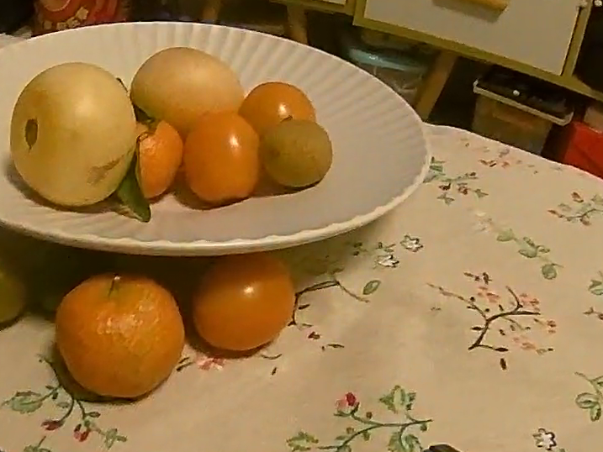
- How wide does the hand have to open to take the orange fruit at (119, 326)?
- Close to 1.5 in.
- So how far away from us is the floral cloth at (530, 315) in this picture?
- Around 8.7 in.
- What's the camera depth reading for the orange fruit at (119, 326)?
- Its depth is about 6.7 in.
